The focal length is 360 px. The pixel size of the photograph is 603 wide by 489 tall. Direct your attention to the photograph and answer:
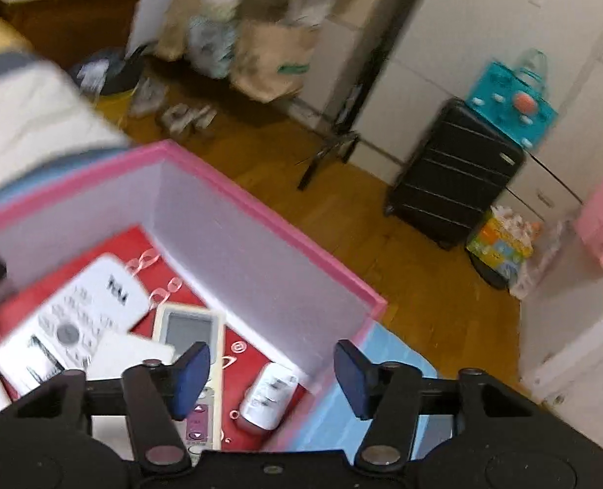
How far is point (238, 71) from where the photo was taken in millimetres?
1278

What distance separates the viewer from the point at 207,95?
5.063ft

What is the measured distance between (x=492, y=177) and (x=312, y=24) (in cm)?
90.6

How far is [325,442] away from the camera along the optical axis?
26.5 cm

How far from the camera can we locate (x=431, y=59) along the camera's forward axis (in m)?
1.210

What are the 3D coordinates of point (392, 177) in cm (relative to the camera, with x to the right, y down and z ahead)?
(40.6, -30.2, 157.4)

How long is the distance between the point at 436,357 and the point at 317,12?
1344 mm

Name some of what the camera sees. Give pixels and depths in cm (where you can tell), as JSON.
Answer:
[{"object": "white remote", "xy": [80, 314], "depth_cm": 21.2}, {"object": "cream remote", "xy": [191, 334]}, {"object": "box", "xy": [276, 247], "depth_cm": 26.4}, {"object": "black suitcase", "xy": [453, 172], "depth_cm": 124.9}]

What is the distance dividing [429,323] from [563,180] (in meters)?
0.899

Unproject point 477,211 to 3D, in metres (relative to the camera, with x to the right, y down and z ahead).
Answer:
(0.684, -0.133, 1.295)

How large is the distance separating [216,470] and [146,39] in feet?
5.750

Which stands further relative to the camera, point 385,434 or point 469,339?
point 469,339

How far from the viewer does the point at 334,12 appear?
1318 mm

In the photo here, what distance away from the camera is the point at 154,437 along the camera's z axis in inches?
2.25

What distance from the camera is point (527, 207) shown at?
1377 mm

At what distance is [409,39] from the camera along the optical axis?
1197 millimetres

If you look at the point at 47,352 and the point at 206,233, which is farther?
the point at 206,233

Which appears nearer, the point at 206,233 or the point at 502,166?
the point at 206,233
